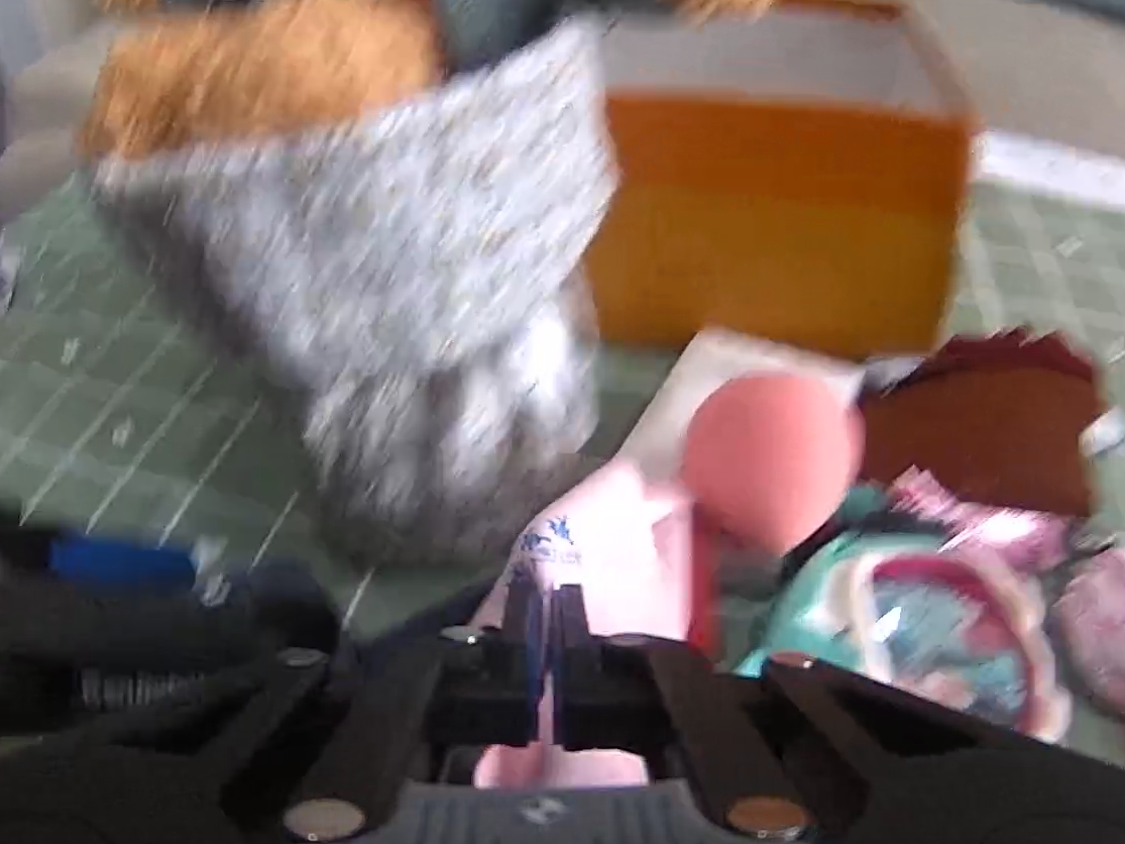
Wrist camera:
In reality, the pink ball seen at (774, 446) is 5.1 cm wide.
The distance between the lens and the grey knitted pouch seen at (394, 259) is 15.8 cm.
